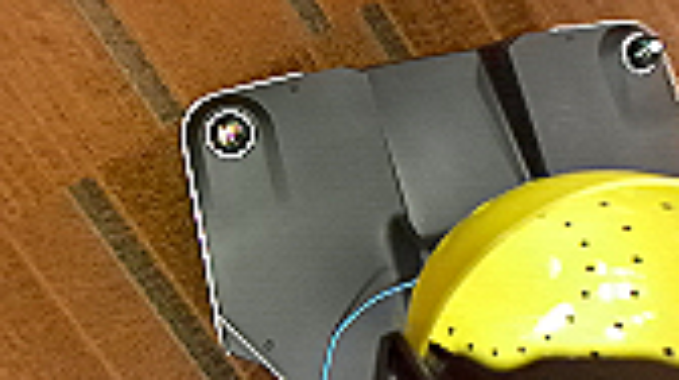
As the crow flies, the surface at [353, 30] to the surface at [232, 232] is 49.3 centimetres.
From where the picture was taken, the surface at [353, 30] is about 71.5 centimetres away.
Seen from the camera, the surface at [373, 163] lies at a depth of 44.5 centimetres.
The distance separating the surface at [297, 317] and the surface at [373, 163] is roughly 19.8 centimetres.
